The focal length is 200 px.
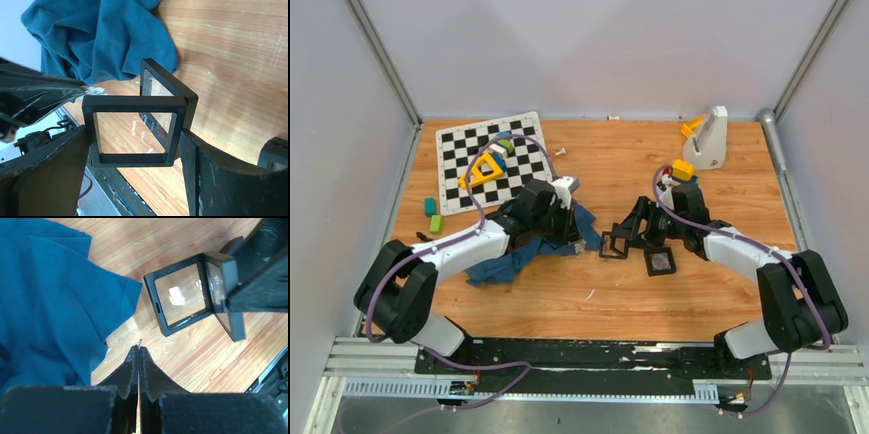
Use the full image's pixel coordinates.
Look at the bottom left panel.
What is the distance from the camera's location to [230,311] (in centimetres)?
14.9

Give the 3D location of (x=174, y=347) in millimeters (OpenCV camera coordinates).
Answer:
(40, 29, 263)

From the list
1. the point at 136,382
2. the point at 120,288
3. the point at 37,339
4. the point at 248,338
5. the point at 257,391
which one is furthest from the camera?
the point at 257,391

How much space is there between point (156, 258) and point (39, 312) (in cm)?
14.6

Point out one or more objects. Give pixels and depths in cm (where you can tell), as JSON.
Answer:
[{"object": "teal garment", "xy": [14, 308], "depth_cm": 16.8}, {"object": "brooch", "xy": [140, 340]}]

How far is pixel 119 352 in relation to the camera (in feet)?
0.75

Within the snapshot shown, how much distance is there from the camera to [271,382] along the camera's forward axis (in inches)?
14.67

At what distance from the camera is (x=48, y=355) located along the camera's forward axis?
16.7cm

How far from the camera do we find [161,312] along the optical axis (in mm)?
203

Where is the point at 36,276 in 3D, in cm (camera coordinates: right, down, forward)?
(-8.3, -3.8, 14.8)

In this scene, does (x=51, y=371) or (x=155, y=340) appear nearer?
(x=51, y=371)

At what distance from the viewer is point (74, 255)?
0.17 m

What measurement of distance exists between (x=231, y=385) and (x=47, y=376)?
0.28 meters

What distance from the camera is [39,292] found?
0.492 ft

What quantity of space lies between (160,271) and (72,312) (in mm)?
90

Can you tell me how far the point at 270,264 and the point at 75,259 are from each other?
0.15m

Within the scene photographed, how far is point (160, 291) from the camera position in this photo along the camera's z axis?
0.25m

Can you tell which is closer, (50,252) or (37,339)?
(50,252)
